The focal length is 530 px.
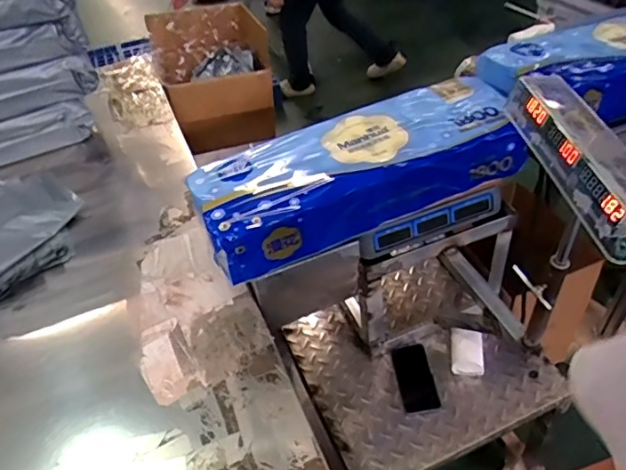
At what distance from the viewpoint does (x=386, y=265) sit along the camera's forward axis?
1017 millimetres

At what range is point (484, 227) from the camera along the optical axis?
3.517ft

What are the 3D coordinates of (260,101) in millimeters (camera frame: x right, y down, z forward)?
(-179, -461, 1819)

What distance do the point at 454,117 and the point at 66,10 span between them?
90.9 centimetres

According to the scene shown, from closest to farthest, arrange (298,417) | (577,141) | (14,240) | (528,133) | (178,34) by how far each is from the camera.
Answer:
(577,141) < (528,133) < (298,417) < (14,240) < (178,34)

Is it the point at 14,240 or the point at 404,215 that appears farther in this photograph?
the point at 14,240

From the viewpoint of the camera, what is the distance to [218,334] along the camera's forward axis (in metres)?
0.917

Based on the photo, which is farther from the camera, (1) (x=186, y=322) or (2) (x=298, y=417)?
(1) (x=186, y=322)

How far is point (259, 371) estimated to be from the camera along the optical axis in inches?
33.59

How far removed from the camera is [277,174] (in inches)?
36.02

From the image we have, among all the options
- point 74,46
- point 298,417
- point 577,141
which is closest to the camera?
point 577,141

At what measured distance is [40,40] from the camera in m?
1.243

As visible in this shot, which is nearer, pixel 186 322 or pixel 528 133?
pixel 528 133

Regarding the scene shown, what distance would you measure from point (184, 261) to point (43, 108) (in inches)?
24.38

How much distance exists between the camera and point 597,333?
1.671m

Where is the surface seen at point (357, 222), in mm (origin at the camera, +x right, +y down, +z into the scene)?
(80, -22, 950)

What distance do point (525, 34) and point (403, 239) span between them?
23.62 inches

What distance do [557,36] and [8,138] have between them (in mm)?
1329

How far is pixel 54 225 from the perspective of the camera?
1.157 metres

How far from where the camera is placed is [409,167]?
911mm

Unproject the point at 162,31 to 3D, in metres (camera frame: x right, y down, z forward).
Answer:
(-0.496, -0.670, 1.750)

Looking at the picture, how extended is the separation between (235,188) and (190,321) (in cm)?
25.1

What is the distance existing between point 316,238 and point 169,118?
739 mm
